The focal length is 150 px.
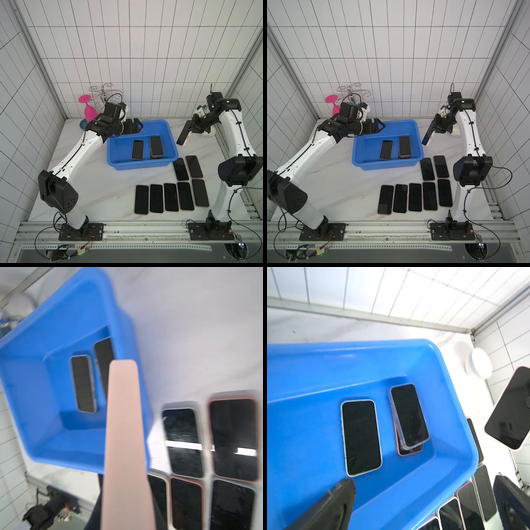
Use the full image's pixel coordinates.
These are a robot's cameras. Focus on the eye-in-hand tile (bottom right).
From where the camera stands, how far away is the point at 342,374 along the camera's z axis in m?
0.32

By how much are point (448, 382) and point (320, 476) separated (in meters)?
0.32

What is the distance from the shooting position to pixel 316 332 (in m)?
0.37

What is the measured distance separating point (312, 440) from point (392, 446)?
0.17 meters

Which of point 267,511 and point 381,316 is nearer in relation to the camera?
point 267,511

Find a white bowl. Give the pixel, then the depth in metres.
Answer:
[479, 362], 0.542 metres

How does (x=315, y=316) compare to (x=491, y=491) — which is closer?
(x=315, y=316)

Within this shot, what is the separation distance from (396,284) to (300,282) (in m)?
0.21

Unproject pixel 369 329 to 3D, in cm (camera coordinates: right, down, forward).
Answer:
(-7.7, -18.3, 43.2)

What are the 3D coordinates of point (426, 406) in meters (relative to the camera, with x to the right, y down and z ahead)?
(0.080, 0.023, 0.399)

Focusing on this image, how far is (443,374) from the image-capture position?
1.115ft

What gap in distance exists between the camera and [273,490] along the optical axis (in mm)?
275

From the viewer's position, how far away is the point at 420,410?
0.39 m

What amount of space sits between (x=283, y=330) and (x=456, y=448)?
0.45m

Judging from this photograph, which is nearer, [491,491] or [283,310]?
[283,310]

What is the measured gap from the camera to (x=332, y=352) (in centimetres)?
25.3

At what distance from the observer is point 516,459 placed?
1.931ft

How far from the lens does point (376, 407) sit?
0.38m
